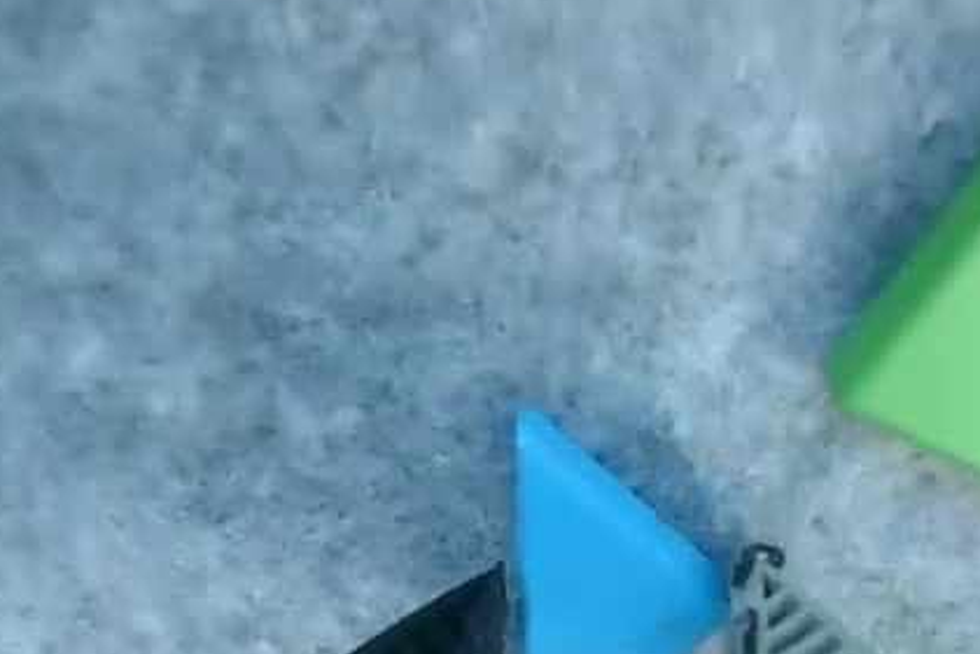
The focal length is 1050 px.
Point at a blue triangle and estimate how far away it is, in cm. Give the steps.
Position in the image: (624, 599)
Edge pixels: (522, 586), (723, 577)
Apparent size = √((723 − 522)² + (586 − 577)²) = 201 px
Real size ≈ 2.3 cm
Distance = focal length × real size / apparent size = 1050 × 2.3 / 201 = 12.0 cm
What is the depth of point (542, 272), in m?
0.109
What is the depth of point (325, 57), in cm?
10.0
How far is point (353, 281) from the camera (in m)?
0.111
